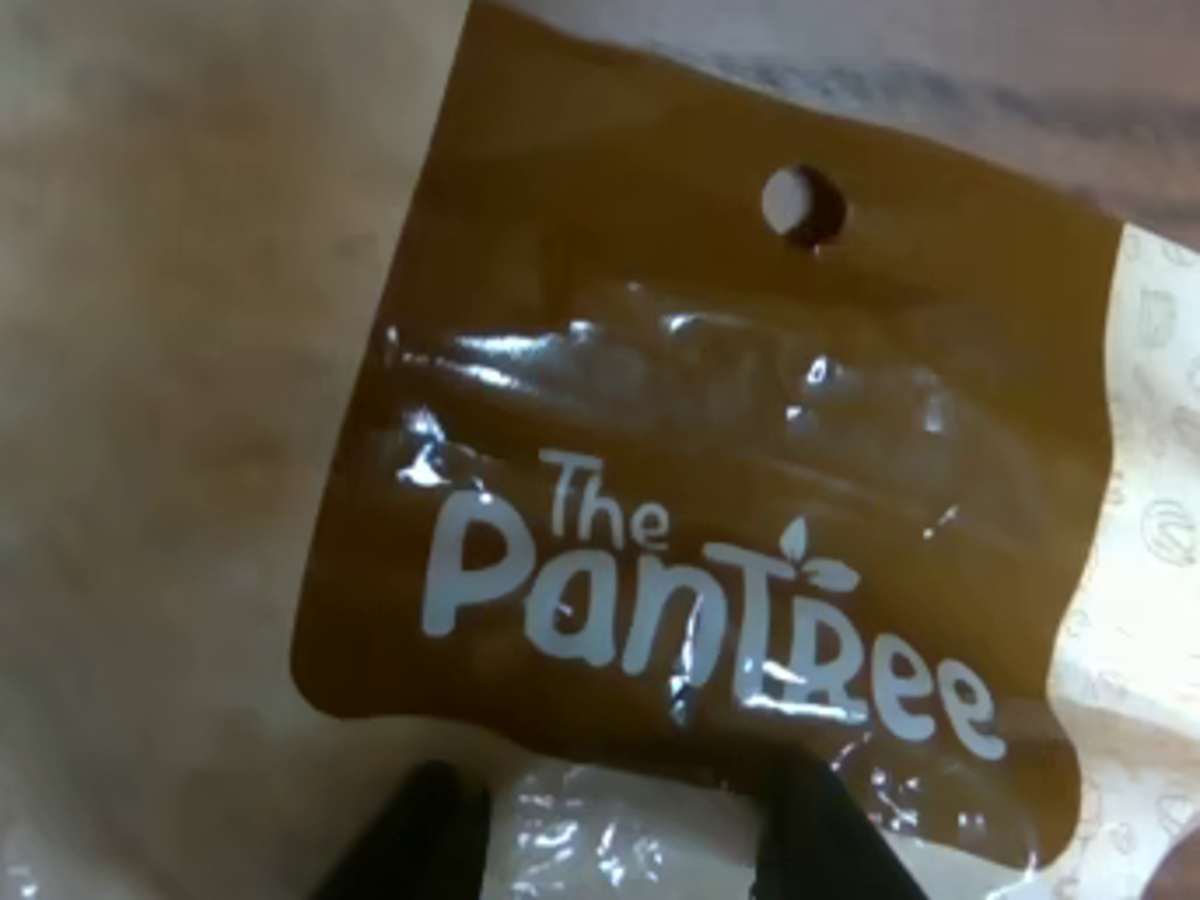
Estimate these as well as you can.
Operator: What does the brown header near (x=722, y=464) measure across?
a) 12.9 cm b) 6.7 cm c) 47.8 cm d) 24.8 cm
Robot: b
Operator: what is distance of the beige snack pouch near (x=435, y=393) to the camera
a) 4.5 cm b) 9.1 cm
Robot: b
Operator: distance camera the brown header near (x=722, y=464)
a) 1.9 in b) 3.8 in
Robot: b
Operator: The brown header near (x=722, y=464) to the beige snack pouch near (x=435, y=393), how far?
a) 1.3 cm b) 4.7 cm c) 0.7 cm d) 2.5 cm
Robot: d
